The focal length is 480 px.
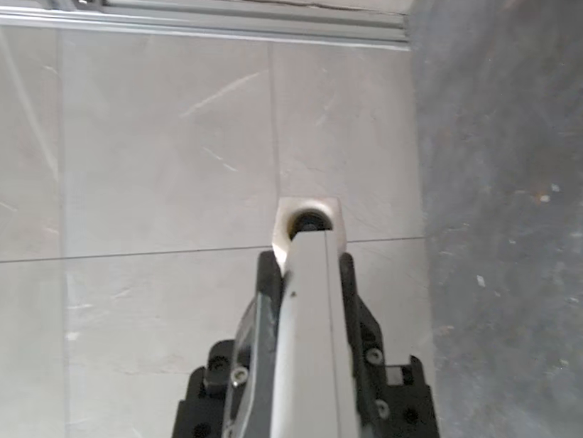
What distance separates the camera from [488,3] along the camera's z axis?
0.398m

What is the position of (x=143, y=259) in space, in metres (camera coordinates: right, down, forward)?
(-0.172, 0.049, 0.643)

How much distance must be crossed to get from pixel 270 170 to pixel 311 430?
0.589m

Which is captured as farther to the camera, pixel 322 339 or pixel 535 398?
pixel 535 398

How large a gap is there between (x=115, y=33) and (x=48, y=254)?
269mm

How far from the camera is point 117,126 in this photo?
662 millimetres

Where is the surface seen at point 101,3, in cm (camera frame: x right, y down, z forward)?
(-21.7, -24.1, 65.2)

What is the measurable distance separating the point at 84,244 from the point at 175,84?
0.713 feet

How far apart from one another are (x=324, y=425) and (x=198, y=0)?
2.145 ft

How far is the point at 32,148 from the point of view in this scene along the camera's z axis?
25.71 inches

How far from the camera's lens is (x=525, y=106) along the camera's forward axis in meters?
0.343

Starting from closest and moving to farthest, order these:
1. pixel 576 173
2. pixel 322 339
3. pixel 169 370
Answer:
pixel 322 339 → pixel 576 173 → pixel 169 370

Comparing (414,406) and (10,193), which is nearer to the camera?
(414,406)

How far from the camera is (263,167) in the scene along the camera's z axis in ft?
2.187

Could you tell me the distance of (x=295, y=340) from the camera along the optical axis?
0.335 feet

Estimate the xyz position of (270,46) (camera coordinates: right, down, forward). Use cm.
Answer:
(-2.2, -22.0, 68.8)

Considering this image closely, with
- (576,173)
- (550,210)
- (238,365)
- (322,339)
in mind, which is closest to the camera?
(322,339)

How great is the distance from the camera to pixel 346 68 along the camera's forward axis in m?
0.691

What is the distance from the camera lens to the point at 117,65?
67.1cm

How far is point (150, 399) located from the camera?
0.623 m

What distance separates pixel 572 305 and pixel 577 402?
0.062m

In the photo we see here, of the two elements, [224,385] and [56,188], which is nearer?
[224,385]

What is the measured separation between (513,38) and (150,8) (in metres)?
0.468
